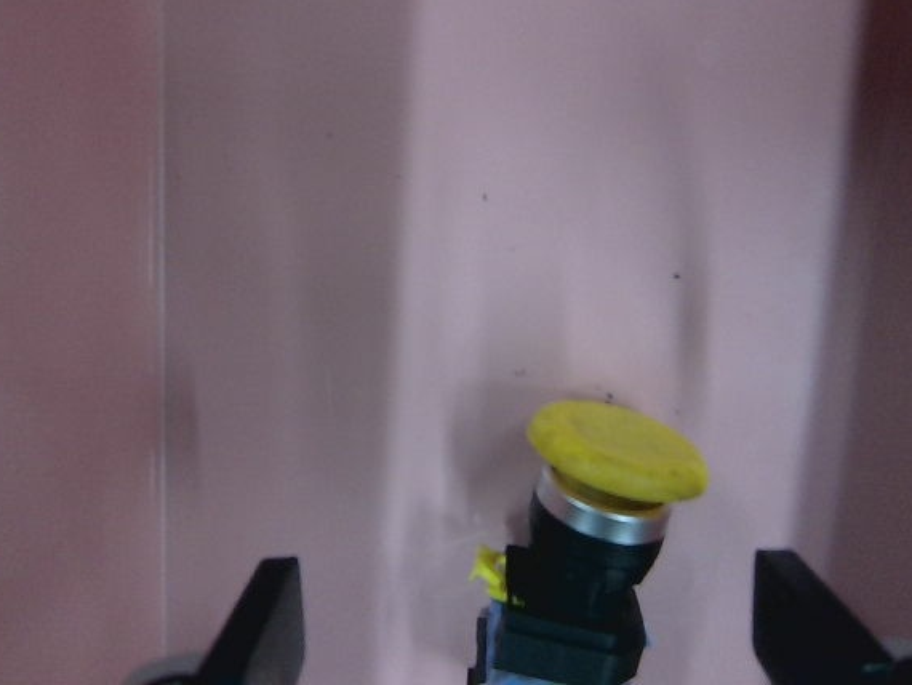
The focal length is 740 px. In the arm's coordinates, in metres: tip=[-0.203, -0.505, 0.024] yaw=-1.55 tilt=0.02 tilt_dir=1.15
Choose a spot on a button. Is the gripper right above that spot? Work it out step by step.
Button: at (602, 541)
Spot straight below the gripper: (521, 562)
Error right in the image: about 0.016 m
Error up in the image: about 0.010 m
Image right, in the arm's axes = (cos(yaw), sin(yaw)) = (cos(-1.55), sin(-1.55)) = (0.021, -1.000)
Image up, in the arm's axes = (-sin(yaw), cos(yaw)) = (1.000, 0.021)
Move = error right * image right + error up * image up = 0.016 * (0.021, -1.000) + 0.010 * (1.000, 0.021) = (0.010, -0.016) m
New position = tip + move = (-0.203, -0.505) + (0.010, -0.016) = (-0.193, -0.521) m
Length of the move = sqrt(0.010^2 + (-0.016)^2) = 0.019 m
Lined up (within 0.02 m)? 0.019 < 0.02, so yes
